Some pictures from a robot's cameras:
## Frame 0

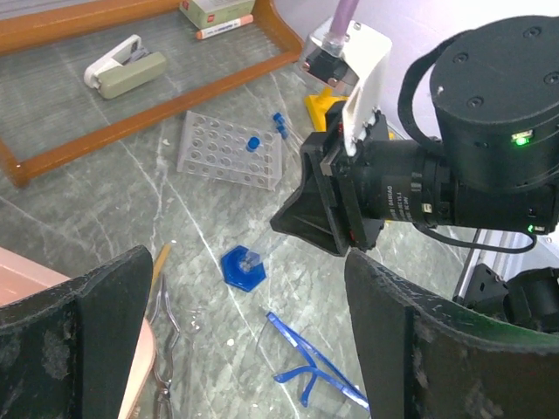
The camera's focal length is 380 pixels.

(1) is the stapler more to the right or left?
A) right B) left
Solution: B)
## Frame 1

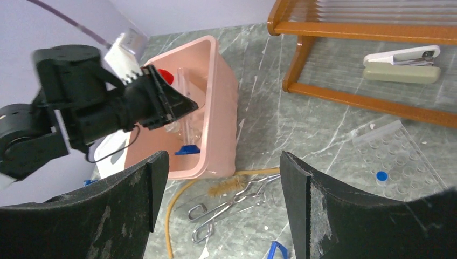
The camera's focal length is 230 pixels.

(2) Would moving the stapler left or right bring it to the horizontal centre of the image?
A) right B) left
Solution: B)
